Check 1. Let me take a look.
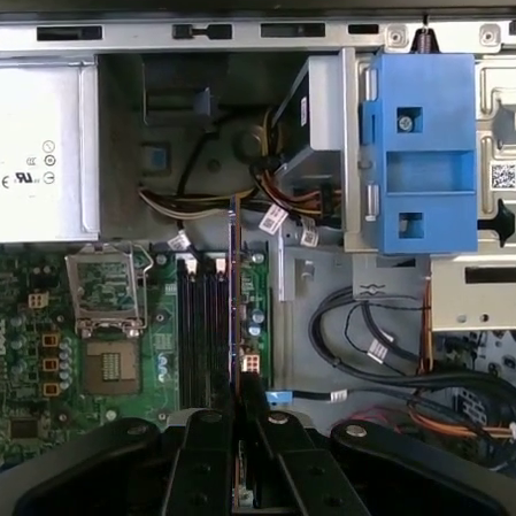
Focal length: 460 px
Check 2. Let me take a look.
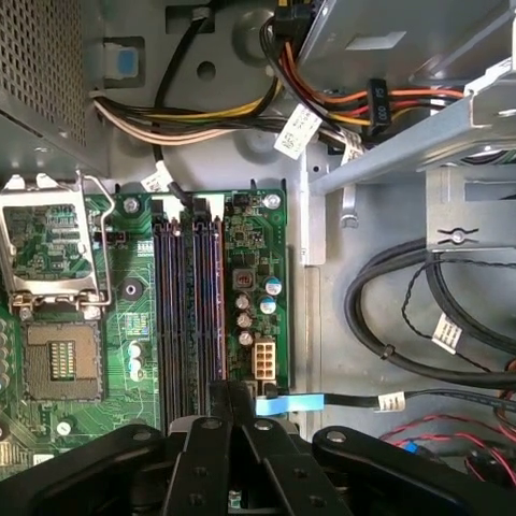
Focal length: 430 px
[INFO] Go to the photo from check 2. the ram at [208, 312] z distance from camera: 0.216 meters.
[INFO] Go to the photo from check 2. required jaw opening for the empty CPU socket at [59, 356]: 0.041 meters.
